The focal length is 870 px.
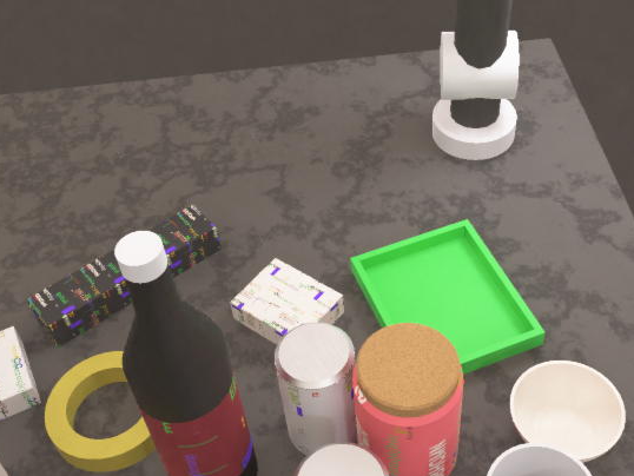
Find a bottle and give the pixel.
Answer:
(184,384)

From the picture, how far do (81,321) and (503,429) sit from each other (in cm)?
42.9

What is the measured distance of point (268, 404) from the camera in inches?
32.45

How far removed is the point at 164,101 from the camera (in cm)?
114.7

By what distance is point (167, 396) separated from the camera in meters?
0.619

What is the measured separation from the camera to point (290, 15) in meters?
2.386

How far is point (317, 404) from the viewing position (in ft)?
2.331

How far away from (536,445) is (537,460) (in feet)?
0.070

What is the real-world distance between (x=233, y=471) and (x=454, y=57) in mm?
502

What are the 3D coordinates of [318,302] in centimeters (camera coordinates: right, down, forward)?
(0.2, 6.4, 86.5)

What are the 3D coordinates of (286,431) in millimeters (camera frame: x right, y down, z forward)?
(-27, 178, 803)

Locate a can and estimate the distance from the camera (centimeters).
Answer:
(317, 385), 69.3 centimeters

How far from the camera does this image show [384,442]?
69.2 cm

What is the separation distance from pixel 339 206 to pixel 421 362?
0.346 metres

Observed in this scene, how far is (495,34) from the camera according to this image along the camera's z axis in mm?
907

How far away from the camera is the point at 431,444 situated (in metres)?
0.691
